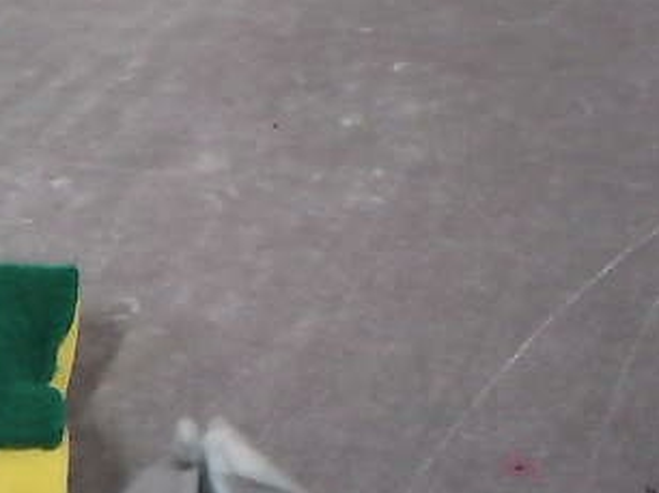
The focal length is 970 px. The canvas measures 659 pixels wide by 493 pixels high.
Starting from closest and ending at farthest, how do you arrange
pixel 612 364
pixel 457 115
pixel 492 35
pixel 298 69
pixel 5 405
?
pixel 5 405
pixel 612 364
pixel 457 115
pixel 298 69
pixel 492 35

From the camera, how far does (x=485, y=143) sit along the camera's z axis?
51.4 centimetres

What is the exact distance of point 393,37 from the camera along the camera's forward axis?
0.656 m

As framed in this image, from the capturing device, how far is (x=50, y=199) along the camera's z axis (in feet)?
1.515

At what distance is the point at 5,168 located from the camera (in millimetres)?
490

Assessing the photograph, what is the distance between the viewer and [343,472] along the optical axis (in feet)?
1.008

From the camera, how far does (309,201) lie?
459 mm

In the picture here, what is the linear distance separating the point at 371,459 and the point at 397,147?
0.232m

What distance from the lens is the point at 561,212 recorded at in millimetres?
450

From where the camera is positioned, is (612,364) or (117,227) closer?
(612,364)

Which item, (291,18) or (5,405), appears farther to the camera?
(291,18)

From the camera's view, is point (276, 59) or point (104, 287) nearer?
point (104, 287)

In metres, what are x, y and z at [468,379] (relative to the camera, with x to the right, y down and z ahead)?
(0.048, 0.047, 0.347)

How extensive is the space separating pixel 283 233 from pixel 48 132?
0.578ft

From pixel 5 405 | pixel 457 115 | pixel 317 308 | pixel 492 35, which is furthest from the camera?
pixel 492 35

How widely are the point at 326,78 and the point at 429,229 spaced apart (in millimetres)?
187

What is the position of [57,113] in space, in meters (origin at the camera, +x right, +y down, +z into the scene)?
(-0.159, -0.079, 0.554)

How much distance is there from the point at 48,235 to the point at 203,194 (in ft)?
0.256

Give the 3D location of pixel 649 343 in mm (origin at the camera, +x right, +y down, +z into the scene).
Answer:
(113, 35, 367)

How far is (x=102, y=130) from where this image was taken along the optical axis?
1.747 ft

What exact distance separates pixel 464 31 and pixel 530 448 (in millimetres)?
401

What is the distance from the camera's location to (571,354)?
0.361 m

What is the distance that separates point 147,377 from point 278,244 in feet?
0.340
